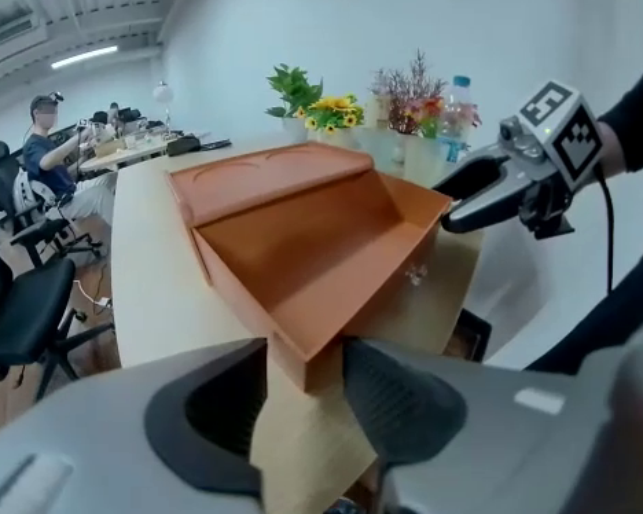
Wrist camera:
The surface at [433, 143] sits 31.7cm from the camera.
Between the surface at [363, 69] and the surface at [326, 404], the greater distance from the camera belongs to the surface at [363, 69].
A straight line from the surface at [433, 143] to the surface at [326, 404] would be 40.5cm long.
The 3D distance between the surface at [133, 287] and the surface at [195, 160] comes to 56.1cm.
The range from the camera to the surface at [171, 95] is 88.5cm.
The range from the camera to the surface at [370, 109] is 43.0cm.
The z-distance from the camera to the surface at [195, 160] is 56.3cm.
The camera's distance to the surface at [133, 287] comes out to 17.5cm.
